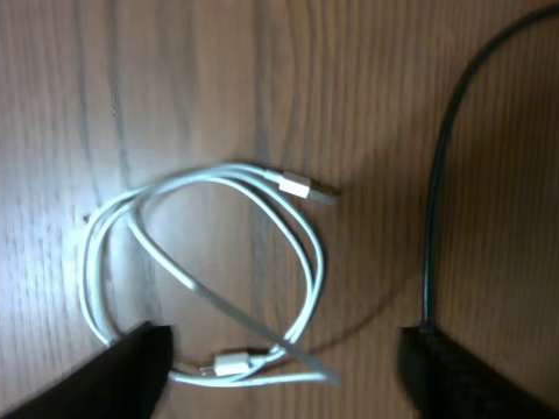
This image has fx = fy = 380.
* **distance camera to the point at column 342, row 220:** 19.1 centimetres.
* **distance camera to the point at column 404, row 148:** 18.6 centimetres.
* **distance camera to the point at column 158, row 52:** 18.1 centimetres.
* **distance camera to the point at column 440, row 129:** 18.4 centimetres.
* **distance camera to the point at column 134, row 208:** 19.1 centimetres.
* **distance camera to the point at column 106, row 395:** 6.9 centimetres.
